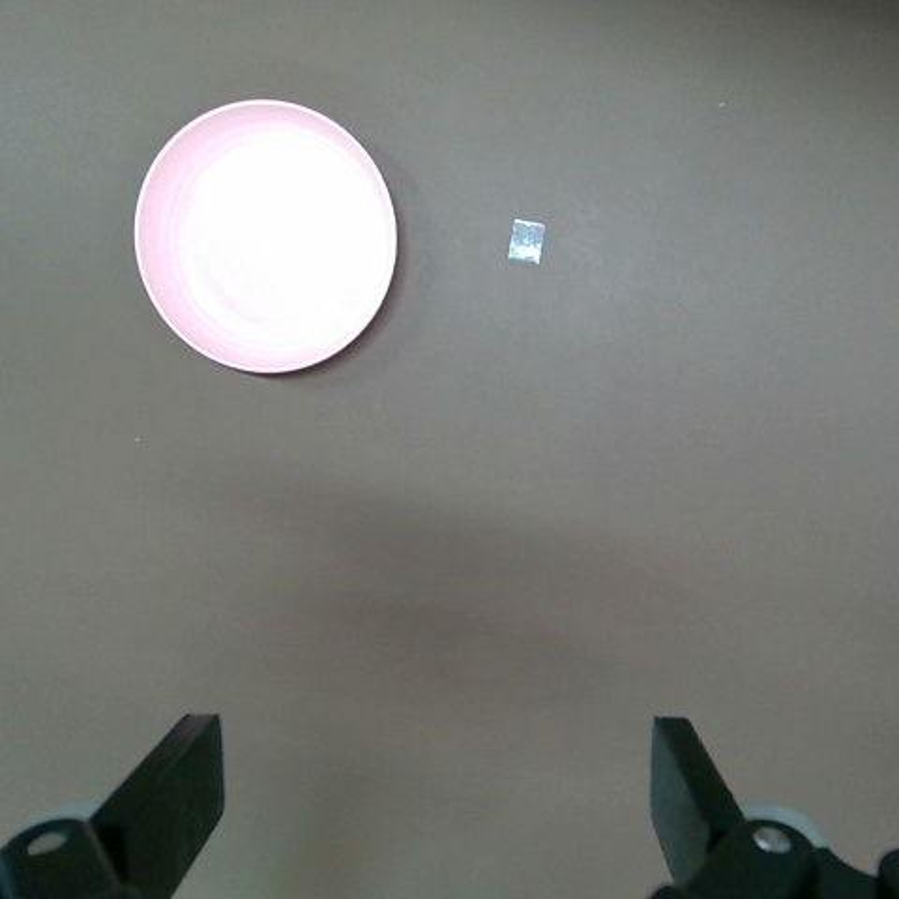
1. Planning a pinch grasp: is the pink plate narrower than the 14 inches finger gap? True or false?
True.
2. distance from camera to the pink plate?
21.8 inches.
